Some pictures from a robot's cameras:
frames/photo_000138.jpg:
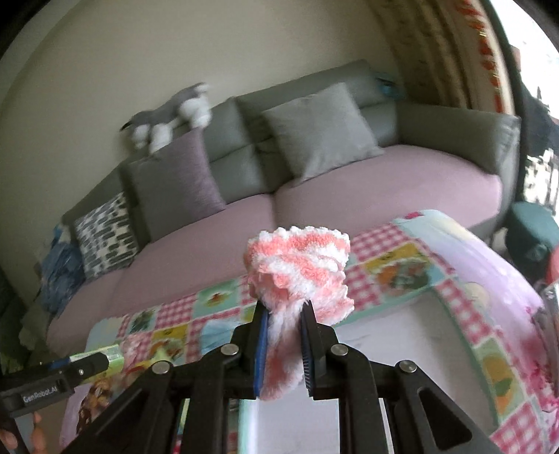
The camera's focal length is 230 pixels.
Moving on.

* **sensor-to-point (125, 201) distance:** 40.8 inches
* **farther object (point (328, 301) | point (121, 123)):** point (121, 123)
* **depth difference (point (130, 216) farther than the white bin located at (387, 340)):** 32.0 inches
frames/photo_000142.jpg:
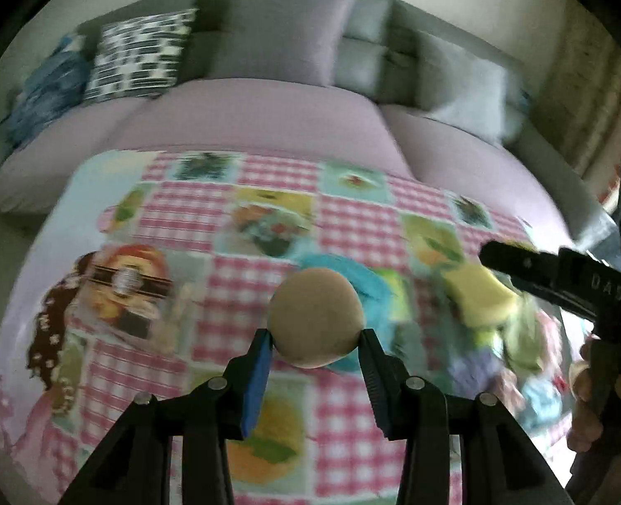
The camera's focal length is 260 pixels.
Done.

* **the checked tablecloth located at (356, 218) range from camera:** 13.8 inches
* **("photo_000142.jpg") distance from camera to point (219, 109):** 20.7 inches
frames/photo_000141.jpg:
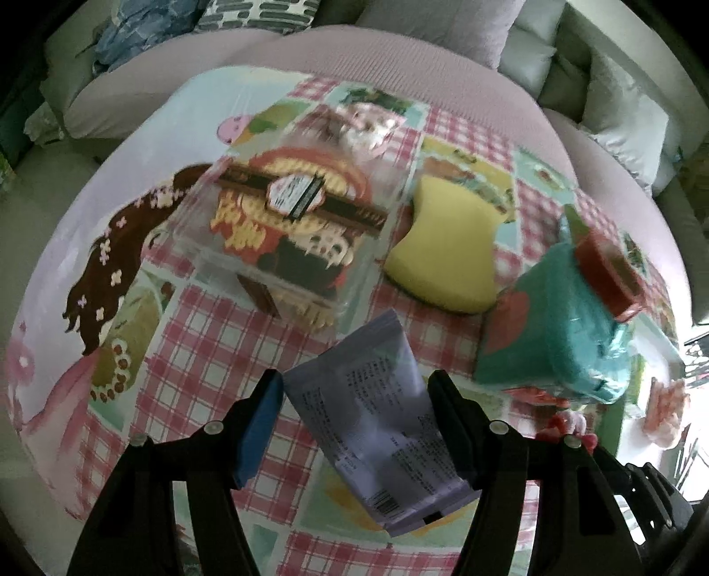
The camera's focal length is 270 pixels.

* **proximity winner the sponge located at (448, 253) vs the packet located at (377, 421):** the packet
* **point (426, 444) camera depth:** 3.8 inches
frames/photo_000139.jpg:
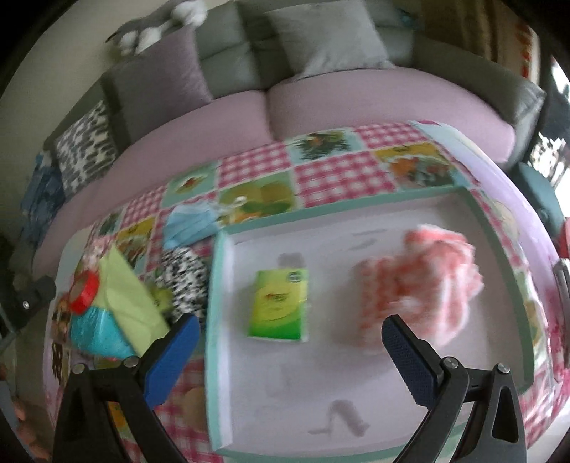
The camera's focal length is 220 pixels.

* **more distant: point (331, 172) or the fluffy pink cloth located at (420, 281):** point (331, 172)
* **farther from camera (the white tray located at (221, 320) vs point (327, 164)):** point (327, 164)
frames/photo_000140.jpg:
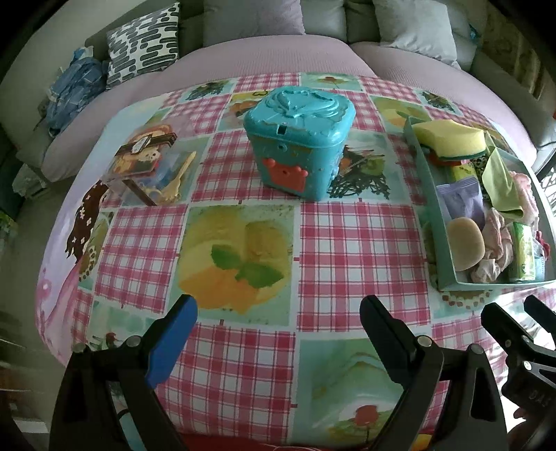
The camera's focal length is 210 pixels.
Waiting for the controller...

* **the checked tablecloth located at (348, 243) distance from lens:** 7.3 inches
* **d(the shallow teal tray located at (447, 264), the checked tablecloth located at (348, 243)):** 3.8 inches
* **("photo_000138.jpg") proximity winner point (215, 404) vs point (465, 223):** point (215, 404)
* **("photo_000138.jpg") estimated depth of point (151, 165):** 33.7 inches
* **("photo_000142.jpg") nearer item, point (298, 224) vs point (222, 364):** point (222, 364)
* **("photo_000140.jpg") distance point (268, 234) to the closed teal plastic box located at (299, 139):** 3.6 inches
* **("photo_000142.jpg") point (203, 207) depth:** 12.5 inches
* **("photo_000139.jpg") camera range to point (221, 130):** 18.8 inches
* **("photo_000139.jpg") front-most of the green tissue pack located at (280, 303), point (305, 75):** the green tissue pack located at (280, 303)
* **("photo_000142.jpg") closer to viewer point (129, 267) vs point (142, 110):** point (129, 267)
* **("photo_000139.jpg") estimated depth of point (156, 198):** 14.3 inches
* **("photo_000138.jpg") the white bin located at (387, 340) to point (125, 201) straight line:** 51.4 inches
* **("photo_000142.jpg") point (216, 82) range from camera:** 25.3 inches
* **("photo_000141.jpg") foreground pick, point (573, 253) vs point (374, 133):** point (573, 253)
